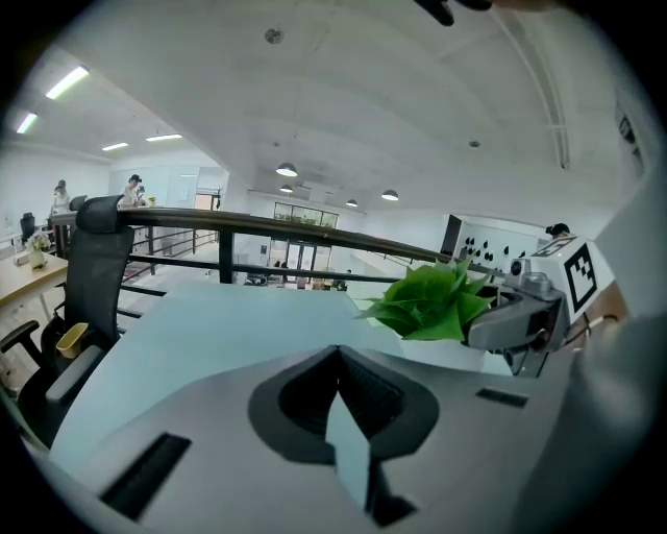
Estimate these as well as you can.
Q: How far away does the spot at pixel (x=459, y=160) sit from the point where this was shot?
A) 2.93 m
B) 4.47 m
A: A)
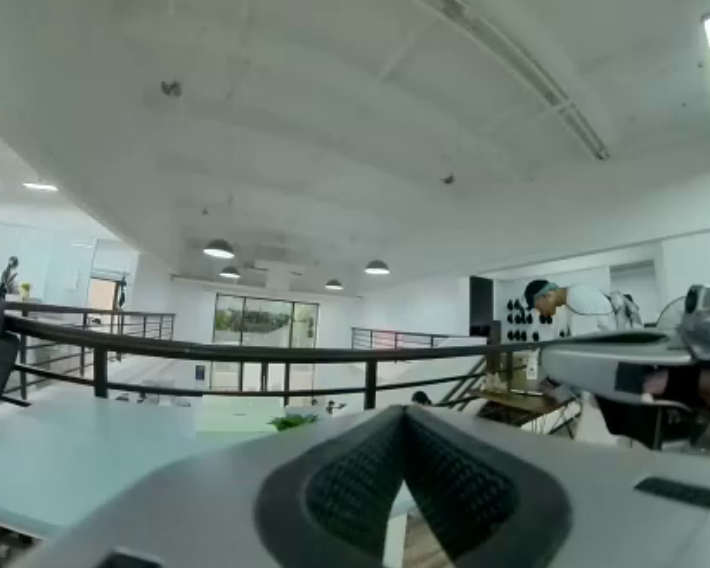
Q: How far away does the spot at pixel (x=231, y=295) sit from the point where this was shot?
A) 7.37 m
B) 15.61 m
A: A)
